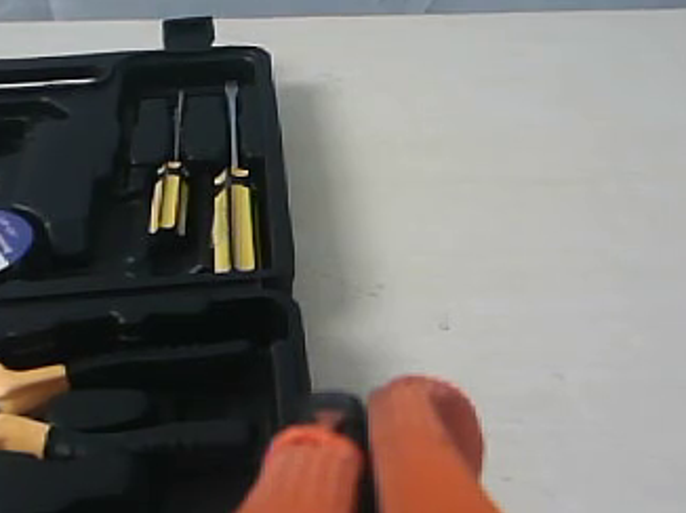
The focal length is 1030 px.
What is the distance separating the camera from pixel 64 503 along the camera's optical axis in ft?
1.09

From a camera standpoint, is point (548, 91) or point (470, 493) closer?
point (470, 493)

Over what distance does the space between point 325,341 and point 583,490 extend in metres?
0.12

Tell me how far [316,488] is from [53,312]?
13.00 inches

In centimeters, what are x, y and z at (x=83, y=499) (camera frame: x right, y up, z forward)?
(-8.1, -7.6, 33.5)

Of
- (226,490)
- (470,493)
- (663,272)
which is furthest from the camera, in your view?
(663,272)

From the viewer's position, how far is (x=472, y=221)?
489 millimetres

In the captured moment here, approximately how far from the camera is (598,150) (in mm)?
539

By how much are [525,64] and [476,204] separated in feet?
0.54

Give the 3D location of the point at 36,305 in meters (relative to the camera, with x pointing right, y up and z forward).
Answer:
(-0.118, -0.019, 0.407)

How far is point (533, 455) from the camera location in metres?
0.37

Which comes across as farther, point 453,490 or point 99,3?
point 99,3

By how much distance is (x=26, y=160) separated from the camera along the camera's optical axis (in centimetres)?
50.2

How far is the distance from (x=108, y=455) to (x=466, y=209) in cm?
22.0

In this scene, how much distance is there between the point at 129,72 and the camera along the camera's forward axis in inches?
22.65

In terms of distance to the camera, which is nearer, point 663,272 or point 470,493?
point 470,493

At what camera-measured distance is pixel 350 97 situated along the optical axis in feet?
1.95

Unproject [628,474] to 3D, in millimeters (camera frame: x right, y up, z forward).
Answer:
(99, -75, 363)

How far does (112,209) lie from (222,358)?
124mm

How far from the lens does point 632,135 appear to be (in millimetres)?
553

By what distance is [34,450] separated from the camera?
359 mm

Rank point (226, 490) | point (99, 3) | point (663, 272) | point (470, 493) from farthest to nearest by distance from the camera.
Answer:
point (99, 3)
point (663, 272)
point (226, 490)
point (470, 493)

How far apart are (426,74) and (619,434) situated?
0.30m
